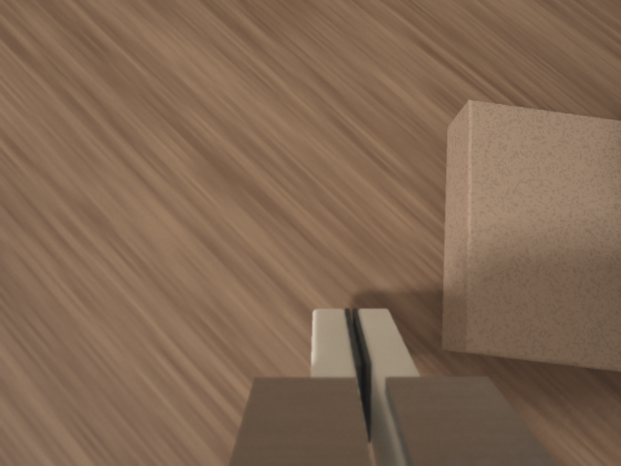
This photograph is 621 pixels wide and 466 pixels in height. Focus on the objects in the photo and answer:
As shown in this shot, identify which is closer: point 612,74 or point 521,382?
point 521,382

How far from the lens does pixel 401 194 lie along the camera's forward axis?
15.0 cm

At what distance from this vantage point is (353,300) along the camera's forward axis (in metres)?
0.138

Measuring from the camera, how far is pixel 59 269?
0.443 ft

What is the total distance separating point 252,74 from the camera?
0.160 metres

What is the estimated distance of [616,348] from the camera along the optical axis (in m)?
0.118

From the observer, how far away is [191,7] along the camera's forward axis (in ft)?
0.548

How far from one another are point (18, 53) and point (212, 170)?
0.093 meters

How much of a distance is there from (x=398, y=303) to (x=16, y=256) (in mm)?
134

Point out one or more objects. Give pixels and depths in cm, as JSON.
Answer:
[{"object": "box", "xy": [533, 236], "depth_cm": 12.6}]

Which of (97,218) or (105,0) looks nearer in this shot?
(97,218)

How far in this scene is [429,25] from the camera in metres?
0.171

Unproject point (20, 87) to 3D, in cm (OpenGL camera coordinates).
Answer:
(-11.3, 5.6, -15.2)

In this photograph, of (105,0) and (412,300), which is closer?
(412,300)

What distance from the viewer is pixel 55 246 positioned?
0.450ft

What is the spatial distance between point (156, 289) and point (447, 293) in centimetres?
10.1

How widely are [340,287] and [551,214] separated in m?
0.074

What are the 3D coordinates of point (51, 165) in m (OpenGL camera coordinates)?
(-0.096, 0.025, -0.145)
